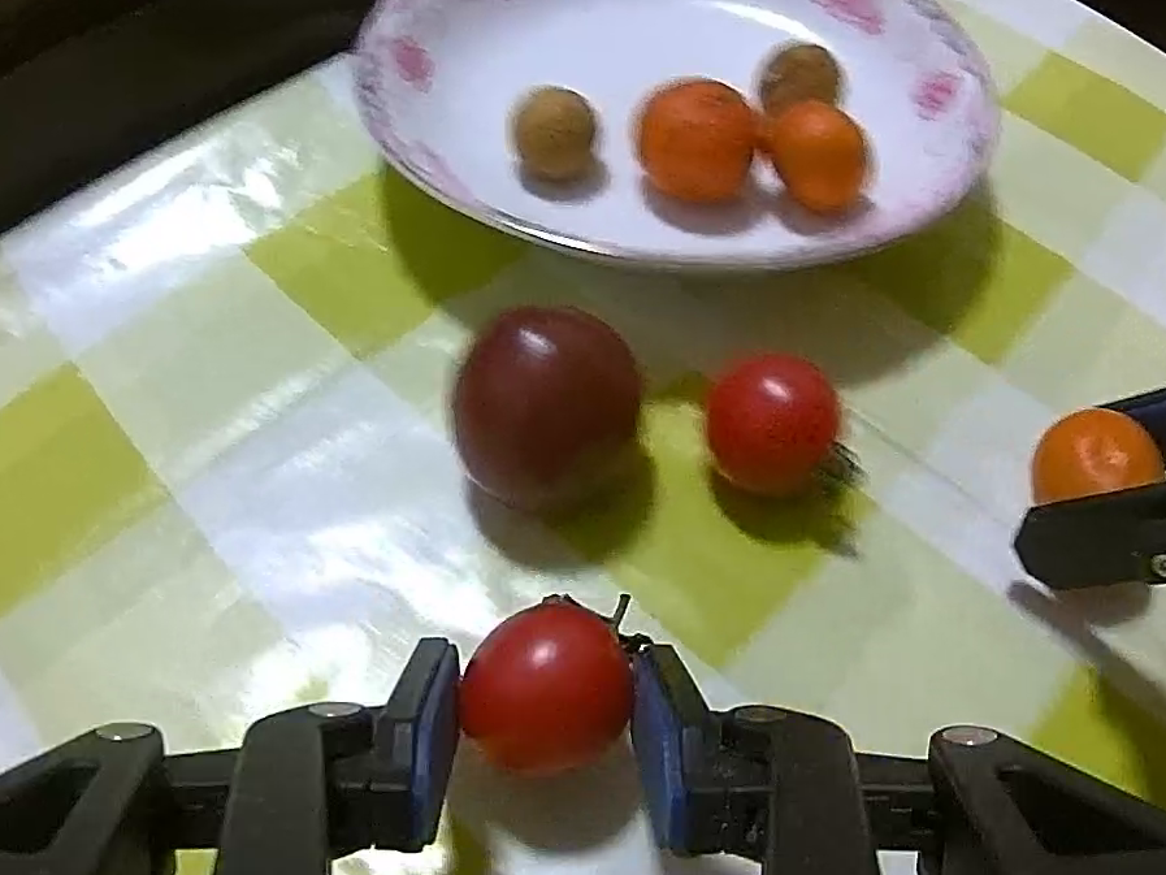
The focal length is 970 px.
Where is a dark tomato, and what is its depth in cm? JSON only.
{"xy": [546, 404], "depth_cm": 18.4}
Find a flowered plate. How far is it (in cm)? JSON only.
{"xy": [482, 56], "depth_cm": 28.8}
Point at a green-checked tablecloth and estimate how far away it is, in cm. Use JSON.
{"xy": [14, 475], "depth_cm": 21.0}
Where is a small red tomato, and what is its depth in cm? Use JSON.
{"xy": [546, 687], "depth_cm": 13.6}
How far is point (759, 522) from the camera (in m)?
0.202
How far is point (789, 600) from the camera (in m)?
0.190
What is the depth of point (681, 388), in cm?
22.5
